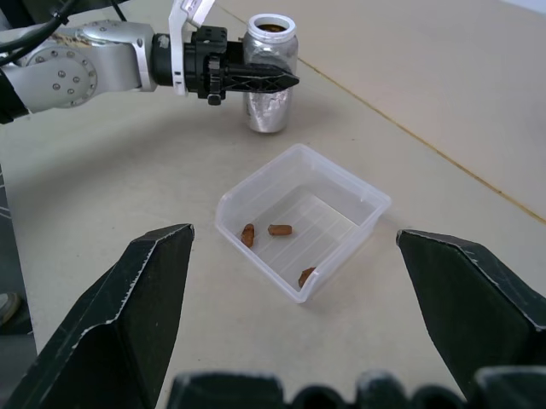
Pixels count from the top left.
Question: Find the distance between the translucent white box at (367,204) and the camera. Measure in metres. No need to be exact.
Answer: 0.29

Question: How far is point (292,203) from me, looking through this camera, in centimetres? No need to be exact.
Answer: 31

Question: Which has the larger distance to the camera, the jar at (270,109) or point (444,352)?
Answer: jar at (270,109)

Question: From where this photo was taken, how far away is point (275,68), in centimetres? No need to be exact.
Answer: 31

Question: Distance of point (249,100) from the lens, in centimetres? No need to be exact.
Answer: 35

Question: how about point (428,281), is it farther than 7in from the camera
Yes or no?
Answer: No

